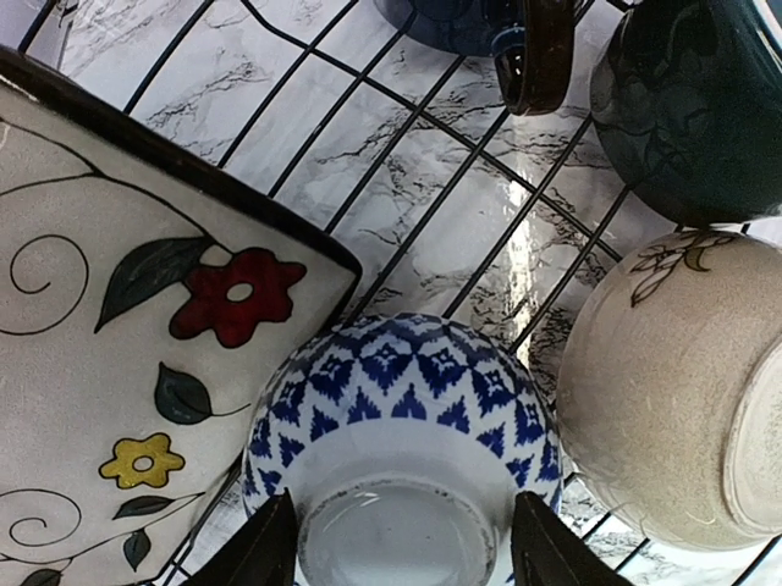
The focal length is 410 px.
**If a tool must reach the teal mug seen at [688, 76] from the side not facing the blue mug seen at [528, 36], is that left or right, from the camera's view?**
right

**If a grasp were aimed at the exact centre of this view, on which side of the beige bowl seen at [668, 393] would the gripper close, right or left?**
left

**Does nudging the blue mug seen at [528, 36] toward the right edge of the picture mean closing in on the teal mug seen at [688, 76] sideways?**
yes

